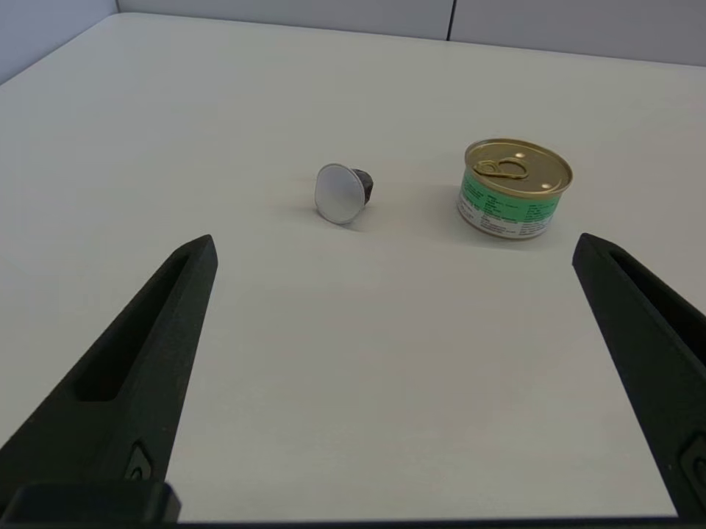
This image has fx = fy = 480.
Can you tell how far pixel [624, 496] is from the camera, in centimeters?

I'd estimate 17.9 cm.

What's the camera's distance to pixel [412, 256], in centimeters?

28.1 cm or so.

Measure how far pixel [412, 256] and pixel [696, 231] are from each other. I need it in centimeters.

Somewhere around 20.6 cm.

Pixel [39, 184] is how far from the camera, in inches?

I'd say 12.4 in.

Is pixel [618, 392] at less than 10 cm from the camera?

nope

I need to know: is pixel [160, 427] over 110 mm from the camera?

nope

